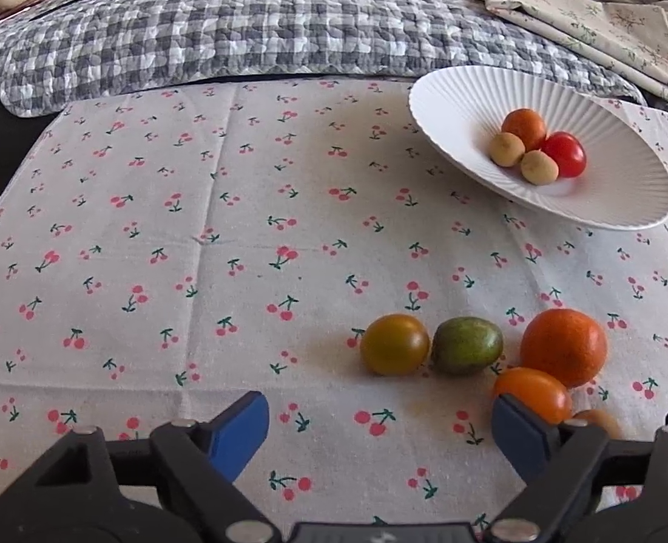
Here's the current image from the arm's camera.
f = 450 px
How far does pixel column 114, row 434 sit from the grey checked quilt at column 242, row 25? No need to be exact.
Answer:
0.38 m
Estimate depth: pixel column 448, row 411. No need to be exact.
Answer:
0.20 m
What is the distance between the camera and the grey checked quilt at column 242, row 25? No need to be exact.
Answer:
0.40 m
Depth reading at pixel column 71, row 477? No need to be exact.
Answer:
0.07 m
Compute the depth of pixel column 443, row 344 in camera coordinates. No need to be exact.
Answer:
0.20 m
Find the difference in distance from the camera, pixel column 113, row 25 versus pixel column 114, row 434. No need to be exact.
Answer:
0.21 m
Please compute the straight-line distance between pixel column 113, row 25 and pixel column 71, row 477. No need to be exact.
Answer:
0.47 m
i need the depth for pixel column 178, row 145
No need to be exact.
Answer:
0.33 m
